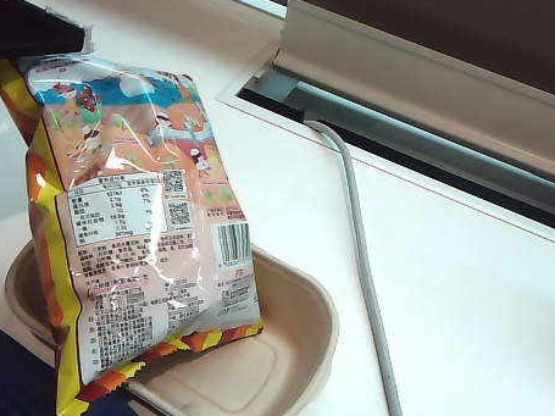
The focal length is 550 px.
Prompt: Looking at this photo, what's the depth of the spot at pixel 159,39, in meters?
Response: About 0.564 meters from the camera.

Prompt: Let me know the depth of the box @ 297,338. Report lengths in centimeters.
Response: The camera is 34.4 centimeters from the box @ 297,338.

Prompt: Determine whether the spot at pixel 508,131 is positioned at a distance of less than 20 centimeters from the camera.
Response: No

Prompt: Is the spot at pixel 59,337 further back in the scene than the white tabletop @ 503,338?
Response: No

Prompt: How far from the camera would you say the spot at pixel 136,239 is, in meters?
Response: It's 0.260 meters away.

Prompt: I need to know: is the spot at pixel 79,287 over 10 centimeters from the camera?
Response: Yes

